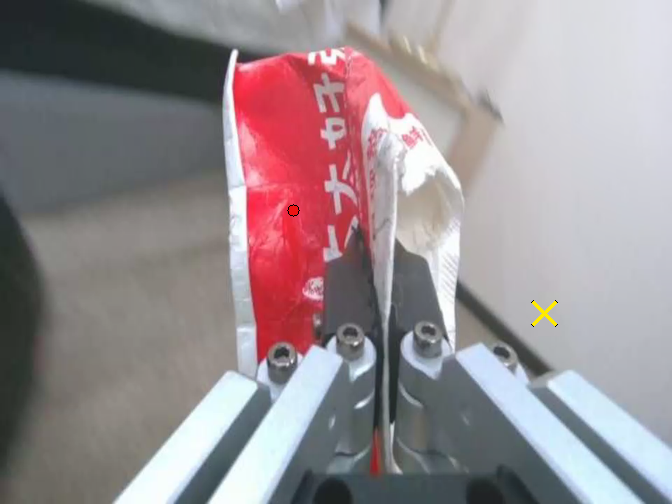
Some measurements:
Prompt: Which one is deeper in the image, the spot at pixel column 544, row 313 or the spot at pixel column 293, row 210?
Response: Farther: the spot at pixel column 544, row 313

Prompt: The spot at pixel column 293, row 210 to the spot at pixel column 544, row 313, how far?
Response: About 1.08 meters.

